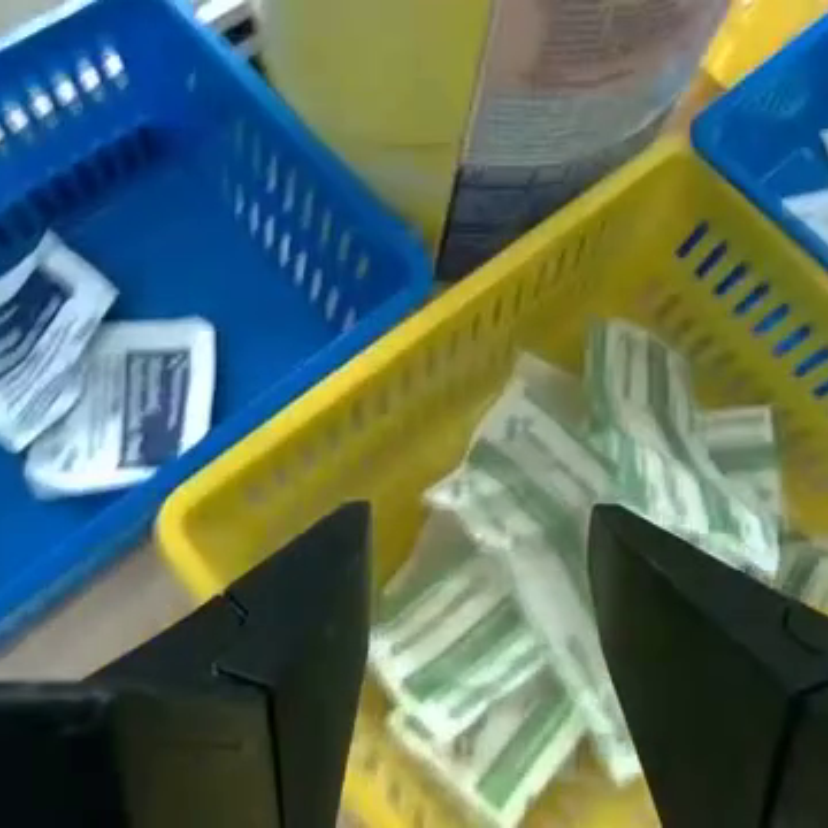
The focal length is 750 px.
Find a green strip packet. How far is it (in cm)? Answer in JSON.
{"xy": [497, 767], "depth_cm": 15.8}
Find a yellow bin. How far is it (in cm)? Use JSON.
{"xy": [661, 254], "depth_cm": 20.0}
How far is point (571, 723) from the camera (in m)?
0.16
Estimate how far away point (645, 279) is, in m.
0.21
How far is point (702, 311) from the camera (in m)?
0.20
